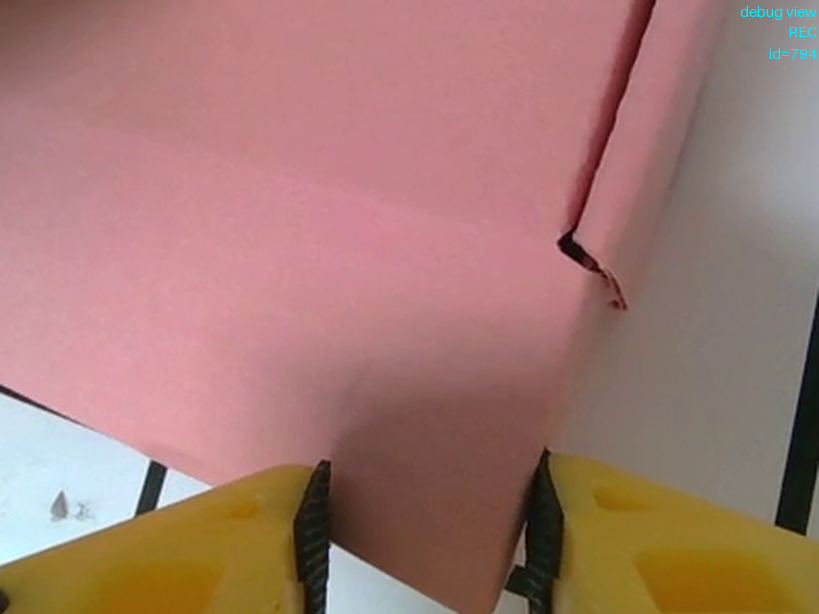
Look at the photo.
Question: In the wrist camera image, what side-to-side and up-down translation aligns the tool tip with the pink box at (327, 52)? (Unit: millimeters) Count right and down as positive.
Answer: (-13, -41)

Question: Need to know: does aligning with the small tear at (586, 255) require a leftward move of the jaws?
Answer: no

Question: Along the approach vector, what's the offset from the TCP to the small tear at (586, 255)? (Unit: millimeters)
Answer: 15

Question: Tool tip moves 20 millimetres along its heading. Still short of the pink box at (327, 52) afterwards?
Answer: yes

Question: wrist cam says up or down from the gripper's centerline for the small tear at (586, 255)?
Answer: up

